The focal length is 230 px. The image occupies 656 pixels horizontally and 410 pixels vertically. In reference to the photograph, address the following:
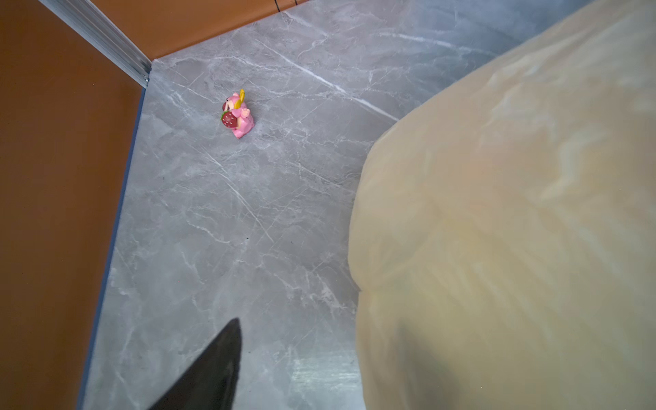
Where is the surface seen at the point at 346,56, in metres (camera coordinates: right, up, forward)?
(0.042, 0.211, 0.361)

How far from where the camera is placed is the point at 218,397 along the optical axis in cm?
7.2

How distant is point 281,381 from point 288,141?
0.918 ft

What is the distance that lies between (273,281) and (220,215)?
0.124m

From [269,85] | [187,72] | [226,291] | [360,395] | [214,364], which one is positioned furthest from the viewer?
[187,72]

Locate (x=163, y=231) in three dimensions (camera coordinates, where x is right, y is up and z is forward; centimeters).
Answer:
(-23.8, -4.5, 35.1)

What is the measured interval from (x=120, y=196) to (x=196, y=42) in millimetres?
337

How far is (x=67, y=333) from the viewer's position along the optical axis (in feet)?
1.084

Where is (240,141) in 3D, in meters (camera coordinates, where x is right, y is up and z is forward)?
(-0.126, 0.087, 0.364)

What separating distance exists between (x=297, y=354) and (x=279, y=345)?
0.023 meters

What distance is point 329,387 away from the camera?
9.25 inches

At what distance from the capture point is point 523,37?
0.295 meters

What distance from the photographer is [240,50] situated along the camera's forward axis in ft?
1.417

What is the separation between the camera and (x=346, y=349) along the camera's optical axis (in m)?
0.241

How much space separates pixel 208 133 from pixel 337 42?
25.6cm

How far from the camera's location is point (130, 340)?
12.23 inches

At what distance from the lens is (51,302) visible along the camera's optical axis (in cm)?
32.2

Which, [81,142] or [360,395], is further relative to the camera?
[81,142]

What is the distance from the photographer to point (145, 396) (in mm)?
282

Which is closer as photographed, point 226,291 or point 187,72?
point 226,291

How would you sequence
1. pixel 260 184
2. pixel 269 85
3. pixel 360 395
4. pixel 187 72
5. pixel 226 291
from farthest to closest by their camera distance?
1. pixel 187 72
2. pixel 269 85
3. pixel 260 184
4. pixel 226 291
5. pixel 360 395

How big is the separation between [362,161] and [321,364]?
0.224 metres

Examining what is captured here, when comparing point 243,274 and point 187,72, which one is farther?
point 187,72
